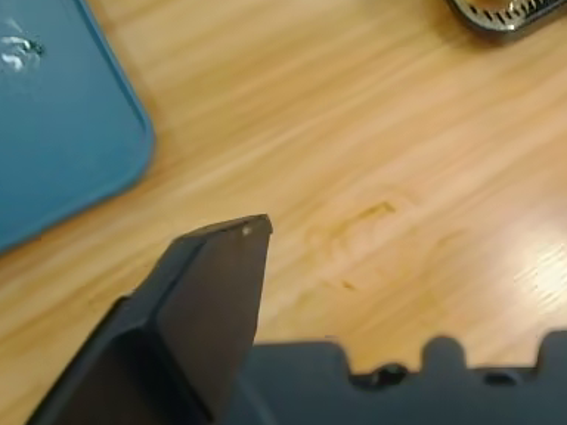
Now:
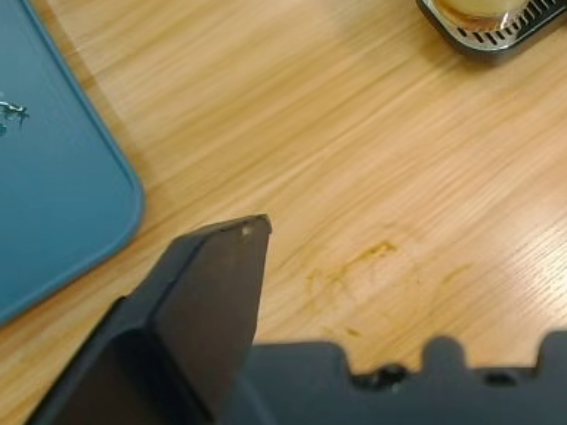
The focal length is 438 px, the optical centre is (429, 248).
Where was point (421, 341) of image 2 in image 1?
[413, 299]
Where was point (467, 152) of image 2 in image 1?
[469, 125]
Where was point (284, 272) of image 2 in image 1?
[284, 224]
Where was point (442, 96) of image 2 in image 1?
[449, 70]
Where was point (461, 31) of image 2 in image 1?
[472, 9]
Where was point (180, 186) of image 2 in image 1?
[191, 133]
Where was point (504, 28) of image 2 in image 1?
[513, 10]
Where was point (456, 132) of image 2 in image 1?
[461, 104]
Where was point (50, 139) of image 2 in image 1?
[67, 78]
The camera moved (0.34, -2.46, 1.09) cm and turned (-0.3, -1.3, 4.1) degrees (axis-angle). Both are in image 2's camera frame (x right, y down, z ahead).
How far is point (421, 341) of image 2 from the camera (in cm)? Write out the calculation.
In image 1: (413, 299)
Lens distortion: small
Corrected for the turn = (413, 299) rotated by (0.3, 1.3, -4.1) degrees = (427, 297)
Shift in y = 297 − 341 = -44 px
Pixels from centre = 297 − 248 = 49 px
Depth = (focal length × move down − pixels from centre × move ahead) ÷ shift = (438 × (-2.46) − 49 × 1.09) ÷ (-44) = (-1077.48 − 53.41) ÷ (-44) = -1130.89 ÷ (-44) = 25.7 cm
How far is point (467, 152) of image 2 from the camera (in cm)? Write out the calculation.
In image 1: (469, 125)
Lens distortion: small
Corrected for the turn = (469, 125) rotated by (0.3, 1.3, -4.1) degrees = (470, 119)
Shift in y = 119 − 152 = -33 px
Pixels from centre = 119 − 248 = -129 px
Depth = (focal length × move down − pixels from centre × move ahead) ÷ shift = (438 × (-2.46) − (-129) × 1.09) ÷ (-33) = (-1077.48 − (-140.61)) ÷ (-33) = -936.87 ÷ (-33) = 28.4 cm
